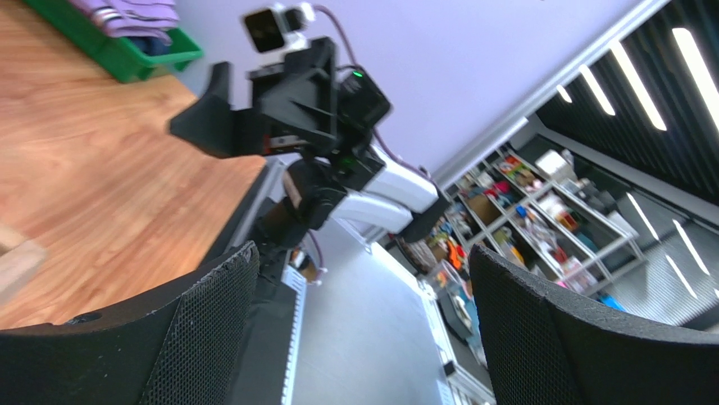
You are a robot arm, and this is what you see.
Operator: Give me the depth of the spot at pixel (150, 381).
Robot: 7.4 centimeters
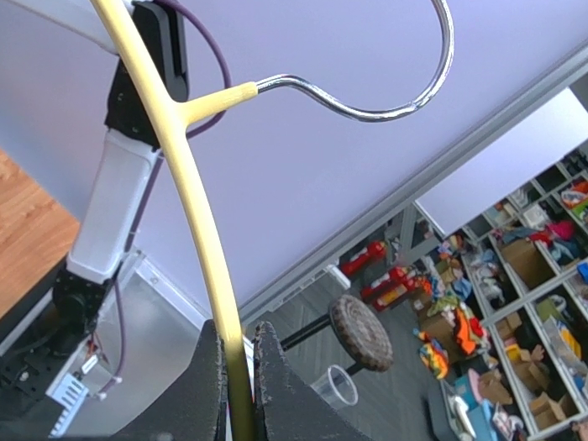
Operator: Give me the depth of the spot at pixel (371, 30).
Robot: 80.9 centimeters
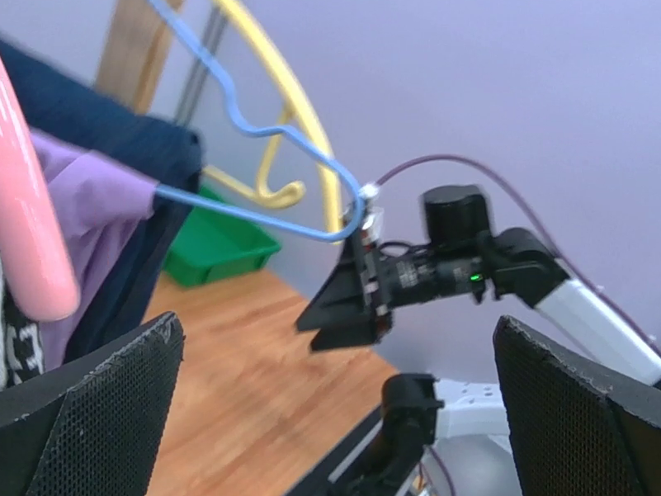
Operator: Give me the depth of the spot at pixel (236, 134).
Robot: 114.8 centimeters
